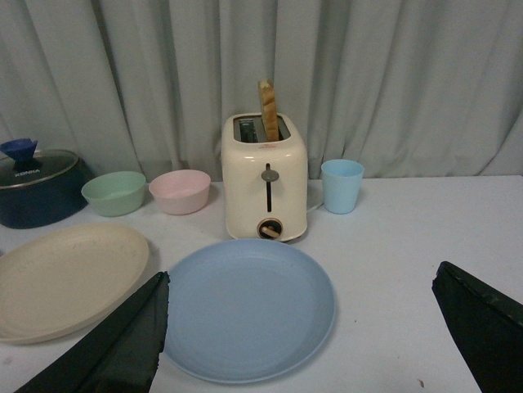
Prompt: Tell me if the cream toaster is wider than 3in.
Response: yes

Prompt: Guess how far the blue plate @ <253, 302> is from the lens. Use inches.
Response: 16.5in

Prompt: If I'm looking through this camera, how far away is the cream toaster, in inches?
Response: 17.6in

